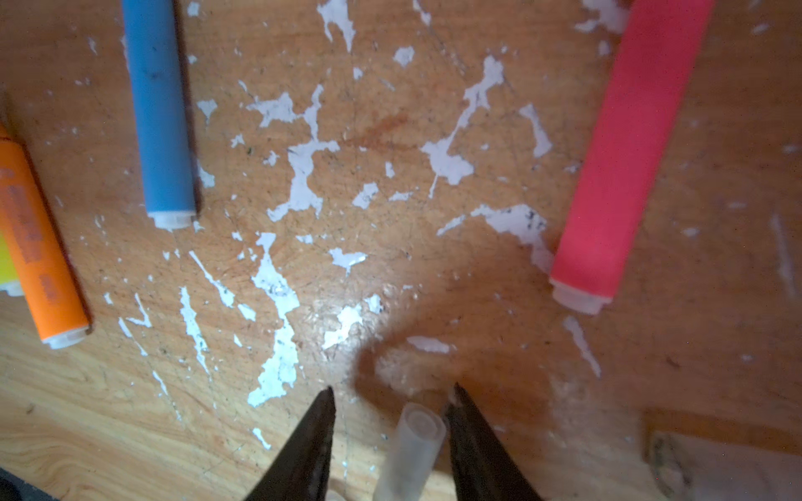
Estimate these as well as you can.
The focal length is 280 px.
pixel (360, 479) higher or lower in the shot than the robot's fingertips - lower
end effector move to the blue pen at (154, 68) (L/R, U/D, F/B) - 9cm left, 9cm up and 6cm forward
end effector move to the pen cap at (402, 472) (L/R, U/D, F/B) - 0cm right, 2cm down and 1cm back
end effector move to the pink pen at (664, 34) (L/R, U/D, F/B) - 6cm right, 10cm up and 2cm forward
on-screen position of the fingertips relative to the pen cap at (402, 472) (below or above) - above
